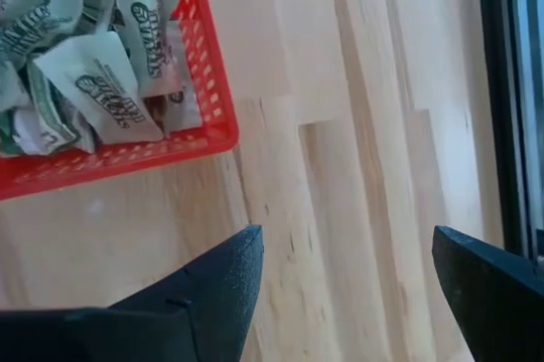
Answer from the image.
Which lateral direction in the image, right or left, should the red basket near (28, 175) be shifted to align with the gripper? right
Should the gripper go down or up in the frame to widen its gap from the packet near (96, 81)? down
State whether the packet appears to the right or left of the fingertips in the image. left
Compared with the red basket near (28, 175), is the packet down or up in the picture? up
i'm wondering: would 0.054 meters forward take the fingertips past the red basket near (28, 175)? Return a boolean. true
